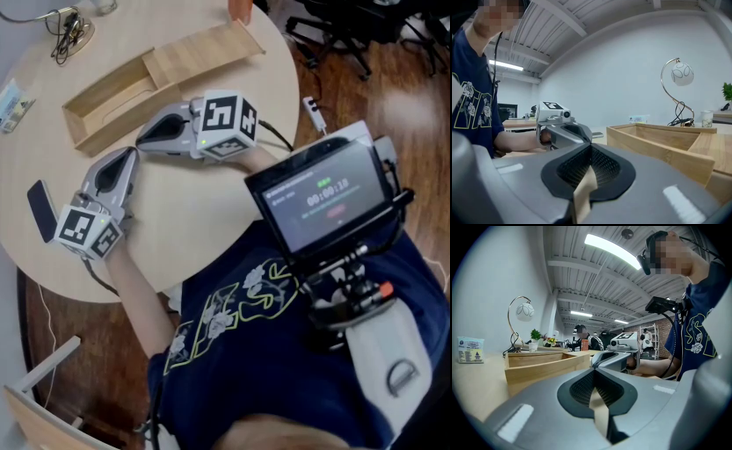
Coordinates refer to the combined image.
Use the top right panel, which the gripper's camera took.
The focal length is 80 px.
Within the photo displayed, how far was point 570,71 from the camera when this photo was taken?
1.83m

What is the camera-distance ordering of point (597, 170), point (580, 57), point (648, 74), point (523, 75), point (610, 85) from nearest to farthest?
point (597, 170) < point (648, 74) < point (610, 85) < point (580, 57) < point (523, 75)

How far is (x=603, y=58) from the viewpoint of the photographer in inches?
50.99

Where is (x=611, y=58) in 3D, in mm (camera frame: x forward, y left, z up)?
(1205, -365, 954)

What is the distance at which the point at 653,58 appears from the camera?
82.8 cm

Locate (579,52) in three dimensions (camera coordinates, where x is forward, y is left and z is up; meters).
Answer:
(1.659, 0.321, 1.529)

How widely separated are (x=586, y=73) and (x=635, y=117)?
4.671ft

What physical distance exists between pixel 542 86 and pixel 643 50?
3.61 m

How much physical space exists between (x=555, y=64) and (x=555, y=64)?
3.1 centimetres

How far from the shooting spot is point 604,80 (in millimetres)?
1321

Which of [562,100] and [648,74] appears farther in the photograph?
[562,100]

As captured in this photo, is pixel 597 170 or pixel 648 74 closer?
pixel 597 170

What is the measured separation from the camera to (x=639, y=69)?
0.98 m

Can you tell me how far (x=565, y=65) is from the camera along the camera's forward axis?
1957 millimetres

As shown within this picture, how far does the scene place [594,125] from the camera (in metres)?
1.47

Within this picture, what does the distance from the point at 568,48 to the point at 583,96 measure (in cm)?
160.3

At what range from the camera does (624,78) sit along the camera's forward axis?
111.3 cm
